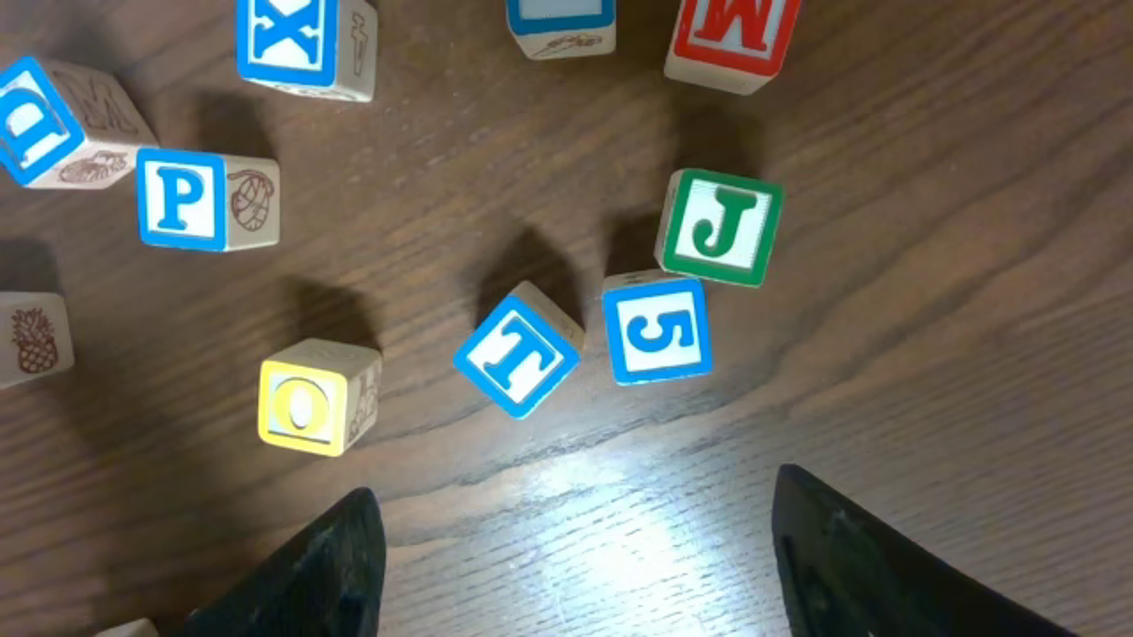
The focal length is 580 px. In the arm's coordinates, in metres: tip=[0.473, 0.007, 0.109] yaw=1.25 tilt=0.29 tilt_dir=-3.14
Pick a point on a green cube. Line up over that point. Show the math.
Green cube: at (721, 206)
Going straight down, the gripper lands at: (592, 363)
Offset right in the image ≈ 0.039 m
Offset up in the image ≈ 0.055 m
Image right, in the arm's axes = (cos(yaw), sin(yaw)) = (cos(1.25), sin(1.25)) = (0.315, 0.949)
Image up, in the arm's axes = (-sin(yaw), cos(yaw)) = (-0.949, 0.315)
Move = offset right × image right + offset up × image up = 0.039 × (0.315, 0.949) + 0.055 × (-0.949, 0.315) = (-0.040, 0.054) m
Target = tip + move = (0.473, 0.007) + (-0.040, 0.054) = (0.433, 0.061) m
Distance to move = √((-0.040)² + 0.054²) = 0.067 m
Lined up to begin with (within 0.02 m)? 0.067 ≥ 0.02, so no
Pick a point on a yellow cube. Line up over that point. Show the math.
Yellow cube: at (321, 377)
Going straight down, the gripper lands at: (592, 363)
Offset right in the image ≈ -0.087 m
Offset up in the image ≈ 0.001 m
Image right, in the arm's axes = (cos(yaw), sin(yaw)) = (cos(1.25), sin(1.25)) = (0.315, 0.949)
Image up, in the arm's axes = (-sin(yaw), cos(yaw)) = (-0.949, 0.315)
Move = offset right × image right + offset up × image up = -0.087 × (0.315, 0.949) + 0.001 × (-0.949, 0.315) = (-0.028, -0.082) m
Target = tip + move = (0.473, 0.007) + (-0.028, -0.082) = (0.445, -0.075) m
Distance to move = √((-0.028)² + (-0.082)²) = 0.087 m
Lined up to begin with (within 0.02 m)? 0.087 ≥ 0.02, so no
